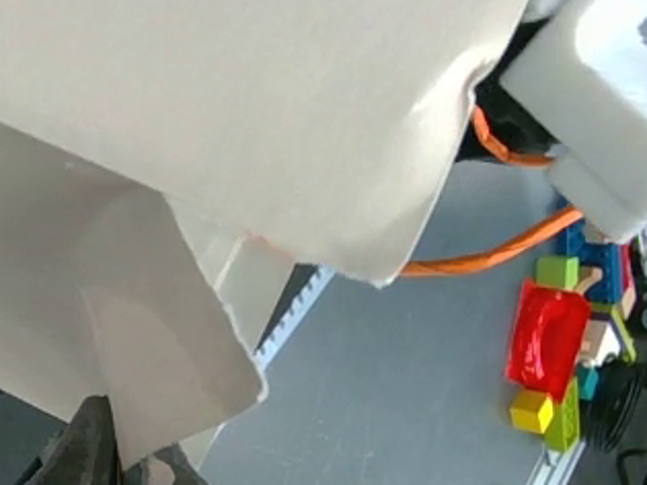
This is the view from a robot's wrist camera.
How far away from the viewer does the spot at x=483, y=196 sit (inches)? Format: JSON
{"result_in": 28.7}
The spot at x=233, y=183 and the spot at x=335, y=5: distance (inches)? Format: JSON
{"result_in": 0.8}
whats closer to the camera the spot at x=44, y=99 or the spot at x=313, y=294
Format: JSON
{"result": "spot at x=44, y=99"}
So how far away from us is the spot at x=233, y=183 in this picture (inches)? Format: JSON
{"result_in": 3.5}
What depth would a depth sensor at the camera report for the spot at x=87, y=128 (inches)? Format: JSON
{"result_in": 3.4}
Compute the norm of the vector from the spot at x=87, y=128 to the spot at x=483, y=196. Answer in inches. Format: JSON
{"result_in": 25.9}
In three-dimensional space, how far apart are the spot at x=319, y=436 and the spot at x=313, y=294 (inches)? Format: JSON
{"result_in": 3.7}
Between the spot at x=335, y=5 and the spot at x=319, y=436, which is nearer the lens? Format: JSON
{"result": "spot at x=335, y=5"}
